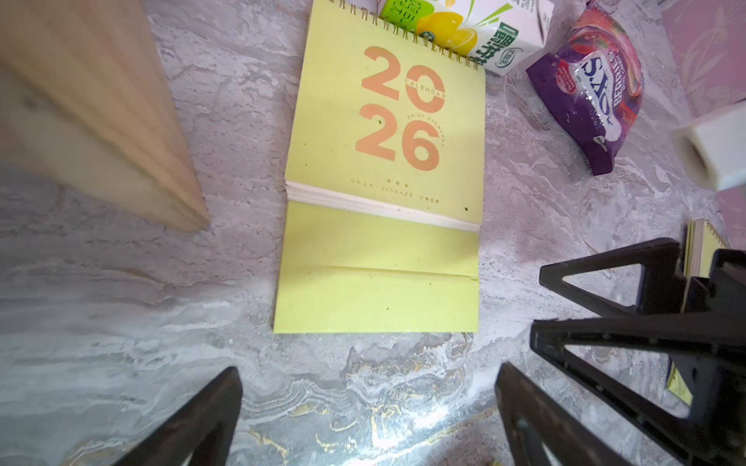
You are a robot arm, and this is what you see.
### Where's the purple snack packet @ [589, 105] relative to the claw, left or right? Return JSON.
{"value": "right"}

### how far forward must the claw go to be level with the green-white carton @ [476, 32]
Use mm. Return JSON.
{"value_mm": 187}

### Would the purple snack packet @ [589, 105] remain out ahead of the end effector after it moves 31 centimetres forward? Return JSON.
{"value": false}

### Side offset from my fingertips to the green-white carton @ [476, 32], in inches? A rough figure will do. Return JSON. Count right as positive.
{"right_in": 3}

